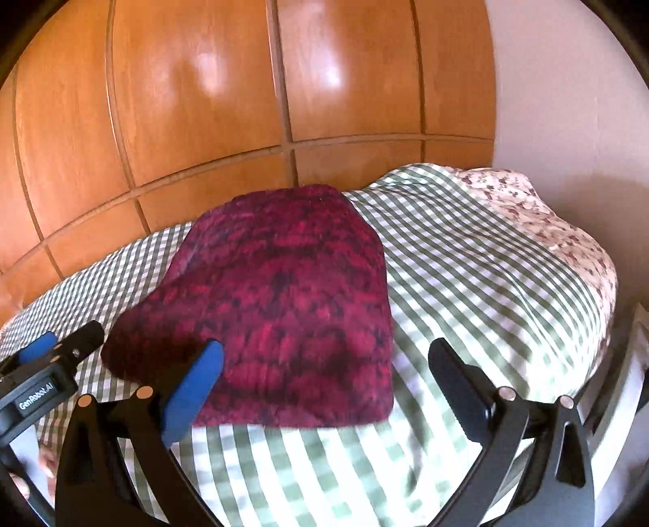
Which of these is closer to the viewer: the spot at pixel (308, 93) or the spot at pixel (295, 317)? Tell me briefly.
Pretty sure it's the spot at pixel (295, 317).
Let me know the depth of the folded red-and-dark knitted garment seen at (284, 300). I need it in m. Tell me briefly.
The depth is 0.145 metres.
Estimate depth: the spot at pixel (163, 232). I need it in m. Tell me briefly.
Close to 0.493 metres.
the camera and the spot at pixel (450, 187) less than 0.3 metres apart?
no
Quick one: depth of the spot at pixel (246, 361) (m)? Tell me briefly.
Maybe 0.129 metres.
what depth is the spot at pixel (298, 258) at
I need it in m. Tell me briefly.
The depth is 0.169 metres.
